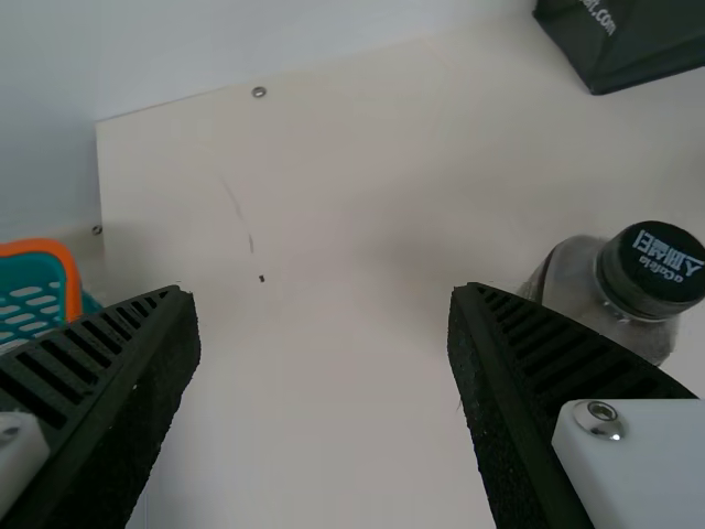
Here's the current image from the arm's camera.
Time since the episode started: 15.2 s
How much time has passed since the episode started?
15.2 seconds

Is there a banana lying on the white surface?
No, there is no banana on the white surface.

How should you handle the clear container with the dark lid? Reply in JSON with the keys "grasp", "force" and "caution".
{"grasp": "close the jaws around the sides of the body", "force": "gentle but firm", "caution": "keep it upright and avoid twisting the lid"}

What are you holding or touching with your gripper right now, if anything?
Nothing appears to be held, as the jaws are open with only empty white surface between them.

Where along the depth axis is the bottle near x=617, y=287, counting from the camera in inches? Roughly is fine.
Approx. 7 in

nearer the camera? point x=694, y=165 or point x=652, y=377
Point x=652, y=377

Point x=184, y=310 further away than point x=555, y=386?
Yes

